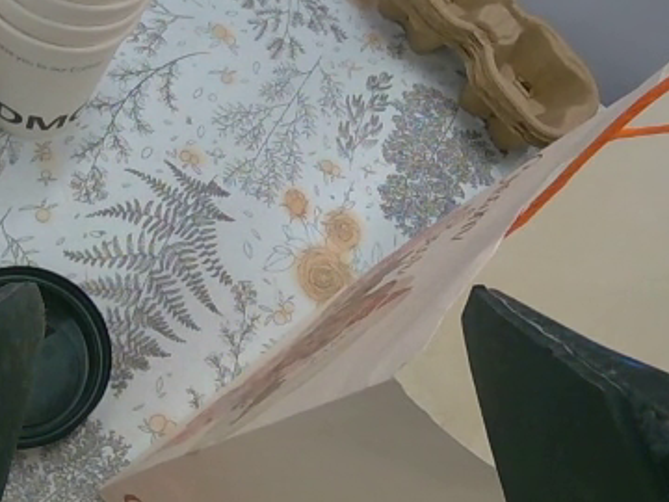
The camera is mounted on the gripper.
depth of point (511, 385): 5.1 inches
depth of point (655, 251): 12.1 inches
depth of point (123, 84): 18.9 inches
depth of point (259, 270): 18.8 inches
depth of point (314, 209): 20.4 inches
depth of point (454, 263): 8.9 inches
